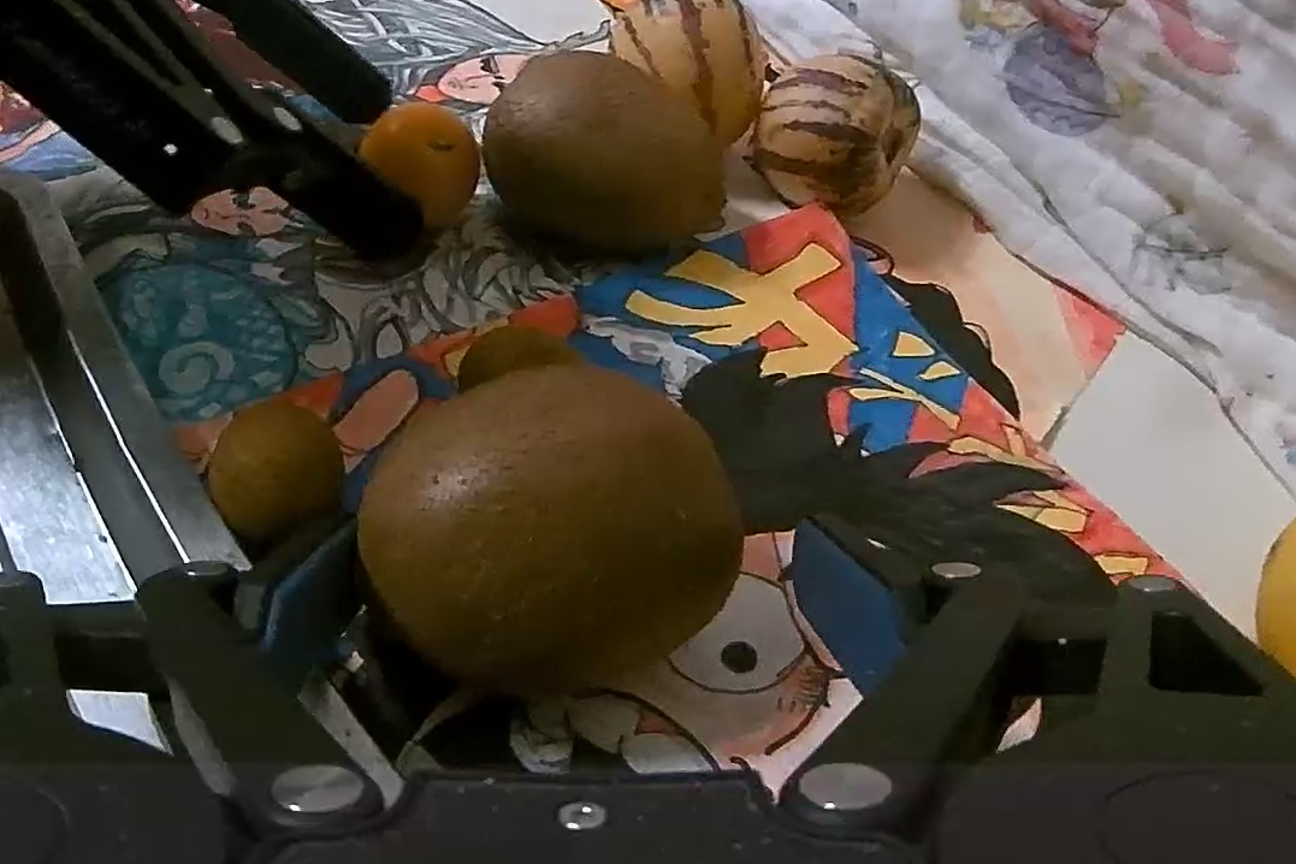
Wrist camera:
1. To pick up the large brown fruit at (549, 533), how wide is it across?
5.7 centimeters
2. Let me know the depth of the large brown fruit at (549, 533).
12.8 centimeters
